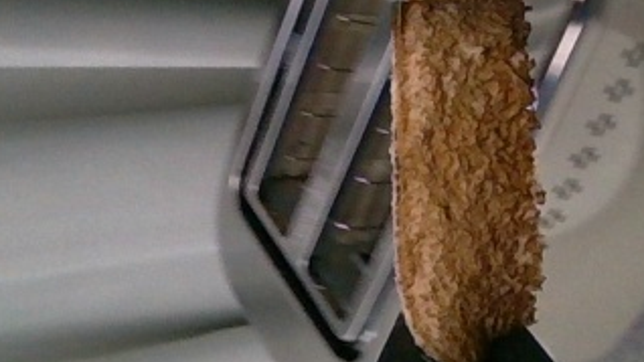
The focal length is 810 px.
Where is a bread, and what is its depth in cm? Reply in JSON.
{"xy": [468, 245], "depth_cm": 8.7}
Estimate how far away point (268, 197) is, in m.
0.374
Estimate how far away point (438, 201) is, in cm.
8.8
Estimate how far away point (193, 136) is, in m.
0.453
